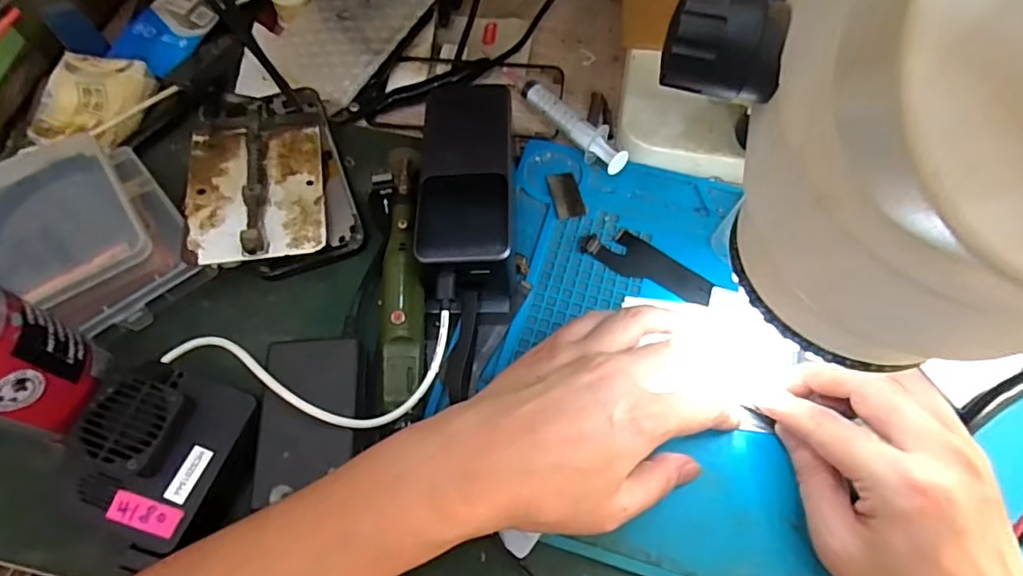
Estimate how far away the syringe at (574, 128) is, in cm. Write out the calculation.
Edges: (527, 81), (625, 166)
Actual size ~ 9.1 cm
Size in the image = sqrt((625 - 527)**2 + (166 - 81)**2) = 130 px
Focal length ~ 560 px
Depth = focal length * actual size / size in the image = 560 * 9.1 / 130 = 39.2 cm
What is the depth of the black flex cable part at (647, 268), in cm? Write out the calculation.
Edges: (588, 234), (707, 304)
Actual size ~ 8.7 cm
Size in the image = sqrt((707 - 588)**2 + (304 - 234)**2) = 138 px
Depth = focal length * actual size / size in the image = 560 * 8.7 / 138 = 35.3 cm
